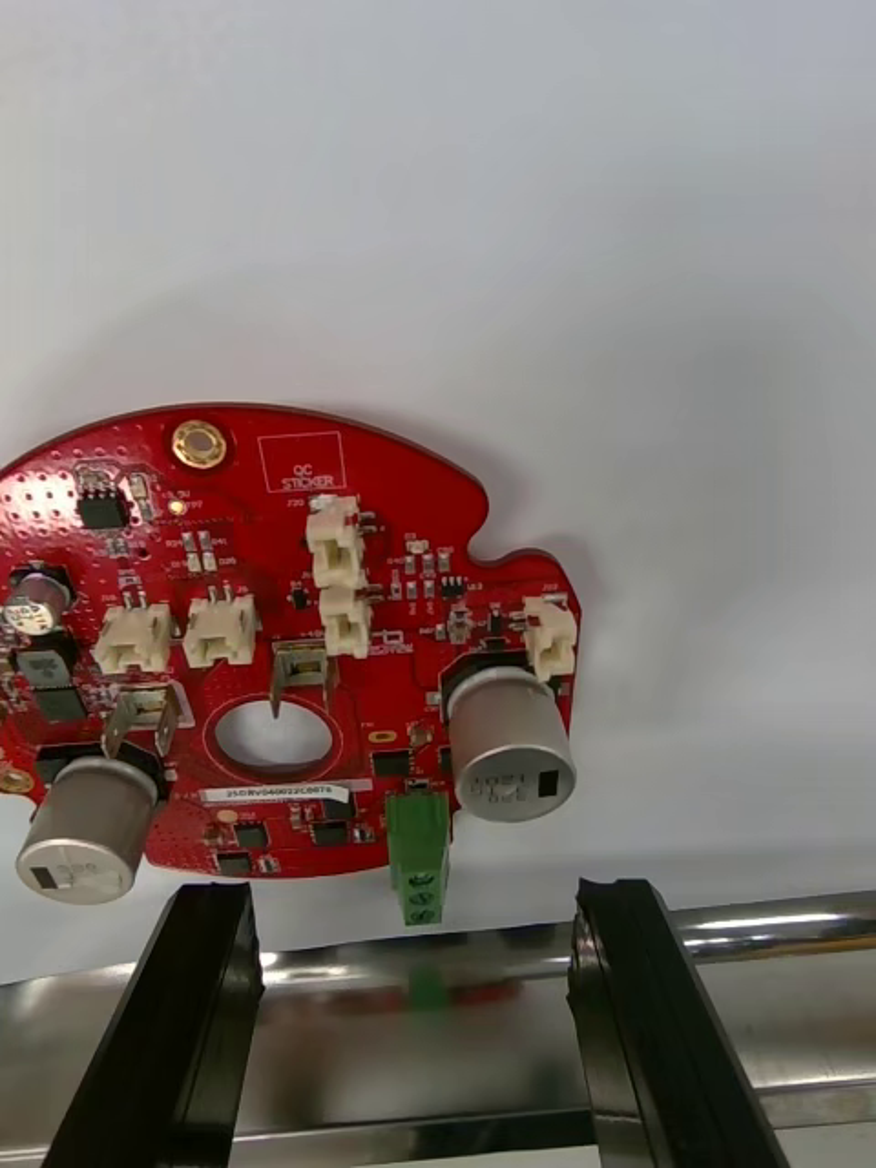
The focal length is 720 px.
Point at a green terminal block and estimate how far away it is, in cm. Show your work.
Position in the image: (418, 833)
Edge pixels: (417, 794), (417, 924)
Size in the image = 924 − 794 = 130 px
True size ≈ 2.0 cm
Depth = focal length × true size / size in the image = 720 × 2.0 / 130 = 11.1 cm
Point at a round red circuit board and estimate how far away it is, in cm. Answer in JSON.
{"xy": [424, 594], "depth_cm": 9.5}
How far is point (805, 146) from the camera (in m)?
0.09
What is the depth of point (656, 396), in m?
0.10
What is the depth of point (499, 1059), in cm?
12.1
